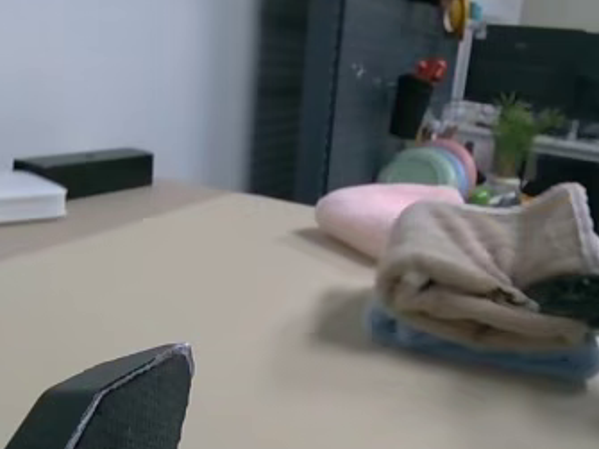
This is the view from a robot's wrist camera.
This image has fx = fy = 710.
1. From the surface at (379, 355), how far is the surface at (50, 390)? Measure in centimetres. A rough figure will do.
36cm
2. camera to the surface at (304, 231) distance pls
Measure in centimetres. A rough figure will do.
72cm
3. Who's farther from the camera here, the surface at (379, 355) or the surface at (596, 439)?
The surface at (379, 355)
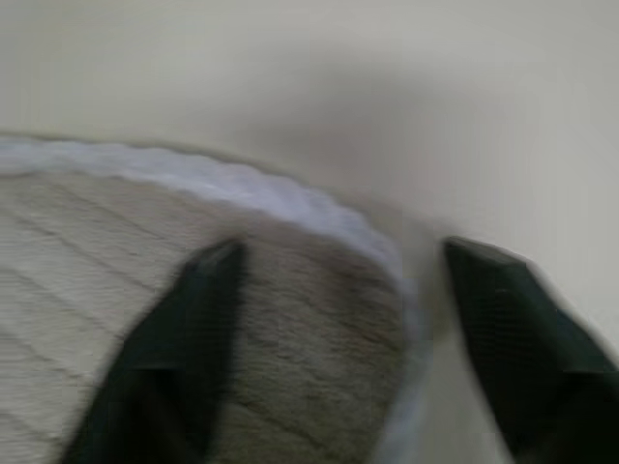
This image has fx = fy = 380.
4. From the surface at (329, 146), how far is the surface at (221, 388)? Measure in centimetres. A rough figure will do.
7cm
5. camera to the surface at (329, 146) distance pls
Measure in centimetres. A rough figure will do.
11cm
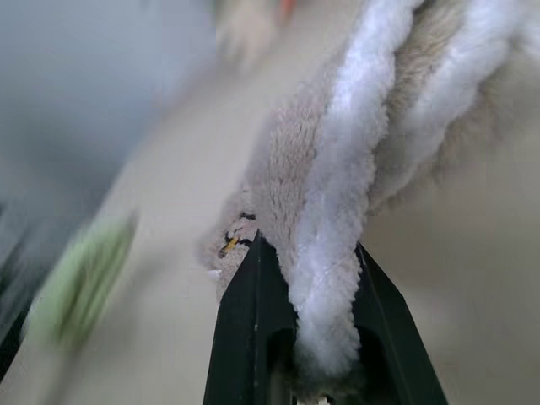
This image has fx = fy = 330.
6. From the surface at (148, 62), how far is the surface at (344, 157)? Measure in centimetres. A rough figure will do.
86cm
7. camera to the surface at (282, 239) distance pls
Measure in centimetres. A rough figure will do.
7cm
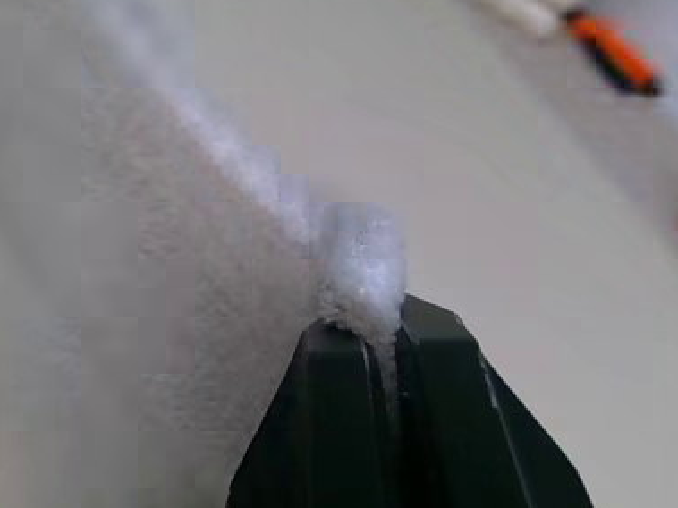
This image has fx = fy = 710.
8. From the surface at (428, 414), how far is the surface at (22, 367)? Measure in centimetres. A rough figure will do.
13cm
9. camera to the surface at (233, 505) distance pls
Measure in centimetres. A rough figure will do.
6cm
